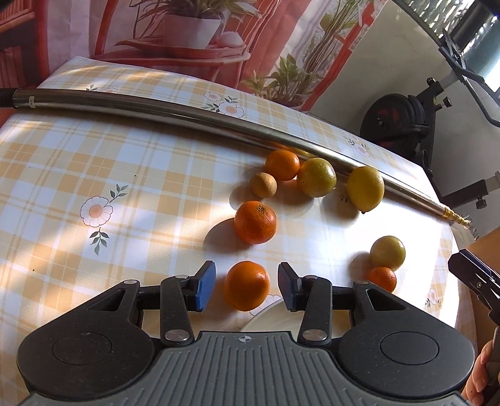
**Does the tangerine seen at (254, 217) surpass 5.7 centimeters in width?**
no

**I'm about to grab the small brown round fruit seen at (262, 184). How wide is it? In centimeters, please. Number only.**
2.7

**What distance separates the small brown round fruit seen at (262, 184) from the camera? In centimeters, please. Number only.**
23.2

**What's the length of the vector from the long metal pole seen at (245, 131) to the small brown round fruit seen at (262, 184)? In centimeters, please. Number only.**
7.6

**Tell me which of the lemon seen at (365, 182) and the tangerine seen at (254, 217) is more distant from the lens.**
lemon

